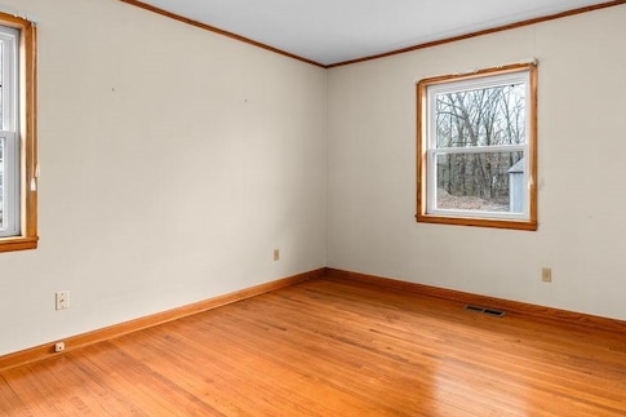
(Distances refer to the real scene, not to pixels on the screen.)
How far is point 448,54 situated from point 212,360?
10.8 feet

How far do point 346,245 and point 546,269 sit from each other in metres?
2.15

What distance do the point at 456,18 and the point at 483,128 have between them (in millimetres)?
1032

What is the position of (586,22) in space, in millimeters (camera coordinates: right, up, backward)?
(2140, 1452, -3040)

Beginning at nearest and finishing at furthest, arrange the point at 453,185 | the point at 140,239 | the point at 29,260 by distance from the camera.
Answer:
the point at 29,260
the point at 140,239
the point at 453,185

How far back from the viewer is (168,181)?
3.54 m

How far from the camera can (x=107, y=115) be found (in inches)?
124

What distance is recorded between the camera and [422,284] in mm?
4208

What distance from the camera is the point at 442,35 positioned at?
3.76m

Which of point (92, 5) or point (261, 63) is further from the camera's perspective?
point (261, 63)

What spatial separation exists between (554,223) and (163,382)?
3.06 meters

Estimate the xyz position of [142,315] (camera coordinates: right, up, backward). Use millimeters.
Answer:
(-1296, -816, -3433)

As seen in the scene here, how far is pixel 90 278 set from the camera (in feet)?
10.3

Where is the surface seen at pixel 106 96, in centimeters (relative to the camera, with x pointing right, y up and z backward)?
(-147, 81, -313)

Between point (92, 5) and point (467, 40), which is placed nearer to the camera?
point (92, 5)

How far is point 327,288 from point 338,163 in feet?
4.70

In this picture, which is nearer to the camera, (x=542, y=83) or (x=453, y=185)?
(x=542, y=83)

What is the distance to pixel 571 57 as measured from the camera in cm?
314

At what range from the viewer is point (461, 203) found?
13.1ft

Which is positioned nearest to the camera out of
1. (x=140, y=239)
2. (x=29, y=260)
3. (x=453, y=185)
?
(x=29, y=260)

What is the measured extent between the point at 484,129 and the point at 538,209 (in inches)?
35.3

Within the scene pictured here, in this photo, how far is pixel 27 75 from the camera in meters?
2.77

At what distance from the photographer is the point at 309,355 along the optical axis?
2848mm
